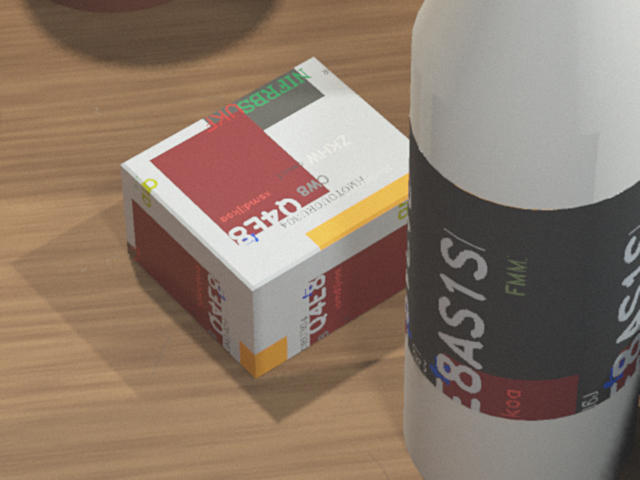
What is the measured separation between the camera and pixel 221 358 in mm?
782

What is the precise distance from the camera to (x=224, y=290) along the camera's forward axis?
76.5cm

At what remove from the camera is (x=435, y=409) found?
2.392ft

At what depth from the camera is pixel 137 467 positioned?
0.758 meters

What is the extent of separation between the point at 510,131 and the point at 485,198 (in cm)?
2.4

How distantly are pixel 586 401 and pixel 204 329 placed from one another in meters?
0.122

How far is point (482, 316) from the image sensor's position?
27.23 inches

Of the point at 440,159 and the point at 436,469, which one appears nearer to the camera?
the point at 440,159

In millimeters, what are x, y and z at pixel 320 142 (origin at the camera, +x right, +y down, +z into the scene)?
(0, -26, 785)

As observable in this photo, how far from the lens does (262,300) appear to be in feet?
2.480

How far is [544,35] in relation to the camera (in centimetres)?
63.2

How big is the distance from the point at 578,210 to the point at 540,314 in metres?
0.035

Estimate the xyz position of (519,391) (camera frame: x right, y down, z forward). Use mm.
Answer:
(48, 36, 708)

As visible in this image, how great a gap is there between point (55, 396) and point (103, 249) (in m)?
0.053

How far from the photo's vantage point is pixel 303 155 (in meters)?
0.781

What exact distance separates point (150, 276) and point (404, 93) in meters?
0.099

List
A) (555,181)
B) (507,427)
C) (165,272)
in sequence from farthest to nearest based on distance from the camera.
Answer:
(165,272), (507,427), (555,181)

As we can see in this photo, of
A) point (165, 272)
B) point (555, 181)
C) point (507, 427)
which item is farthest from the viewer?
point (165, 272)

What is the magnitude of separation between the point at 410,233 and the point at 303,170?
3.23 inches

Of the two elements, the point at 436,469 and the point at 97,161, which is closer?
the point at 436,469

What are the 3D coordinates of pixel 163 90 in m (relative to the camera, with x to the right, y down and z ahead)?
(-0.045, -0.043, 0.850)

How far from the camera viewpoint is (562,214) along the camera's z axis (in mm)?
662

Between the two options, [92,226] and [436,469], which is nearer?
[436,469]
